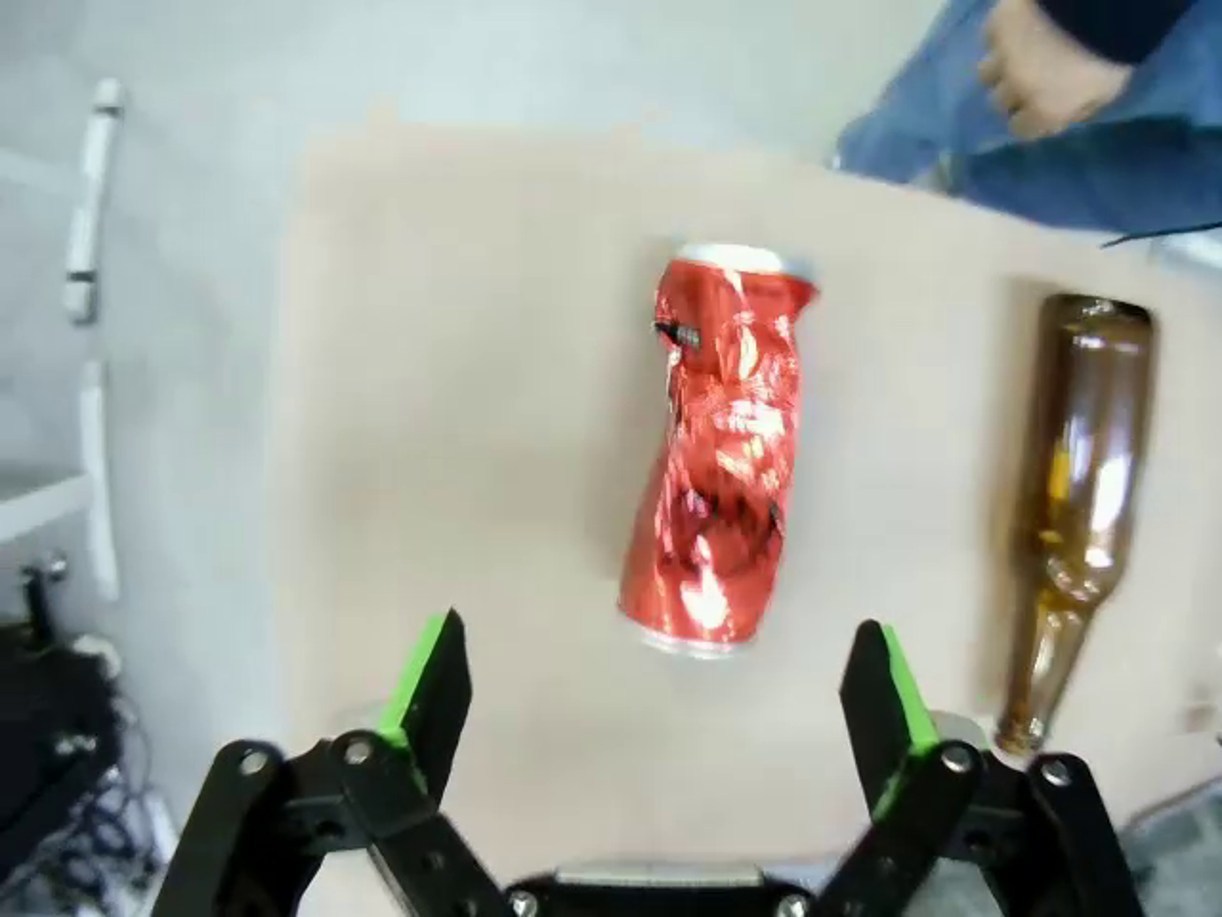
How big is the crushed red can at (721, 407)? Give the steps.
Real size: about 13.0 cm
Endpoints: (689, 655), (742, 245)
Size in pixels = sqrt((742 - 689)^2 + (655 - 245)^2) = 413 px
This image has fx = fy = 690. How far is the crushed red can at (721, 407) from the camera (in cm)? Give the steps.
Distance = focal length * real size / size in pixels = 690 * 13.0 / 413 = 21.7 cm
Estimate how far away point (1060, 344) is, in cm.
21.7
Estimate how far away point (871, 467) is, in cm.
25.6
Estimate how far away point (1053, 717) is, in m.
0.243
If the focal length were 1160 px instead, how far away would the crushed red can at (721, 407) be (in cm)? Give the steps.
Distance = focal length * real size / size in pixels = 1160 * 13.0 / 413 = 36.5 cm
